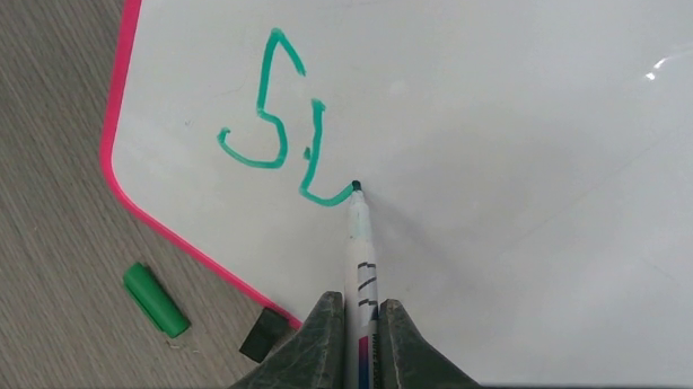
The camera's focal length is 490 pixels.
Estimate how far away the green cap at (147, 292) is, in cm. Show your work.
Real size: about 4.2 cm
Opposite edges: (129, 268), (179, 333)
Size in pixels = sqrt((179 - 129)^2 + (333 - 268)^2) = 82 px
Depth = focal length * real size / size in pixels = 490 * 4.2 / 82 = 25.1 cm
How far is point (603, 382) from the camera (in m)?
0.188
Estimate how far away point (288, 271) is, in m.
0.223
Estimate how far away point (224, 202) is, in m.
0.214
